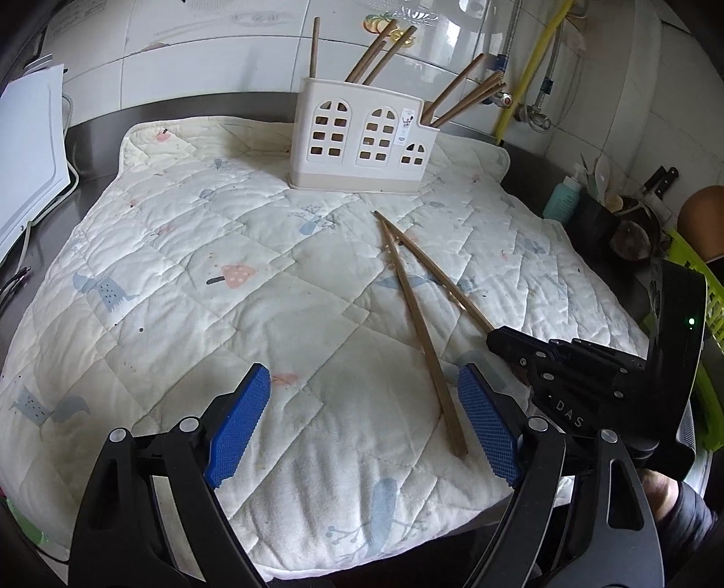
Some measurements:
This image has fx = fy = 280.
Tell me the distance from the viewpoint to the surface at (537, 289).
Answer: 275 mm
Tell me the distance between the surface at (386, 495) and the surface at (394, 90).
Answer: 568 mm
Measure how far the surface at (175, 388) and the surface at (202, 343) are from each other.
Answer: 35 mm
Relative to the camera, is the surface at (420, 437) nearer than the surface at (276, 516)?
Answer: No
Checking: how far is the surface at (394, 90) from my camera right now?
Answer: 418 mm
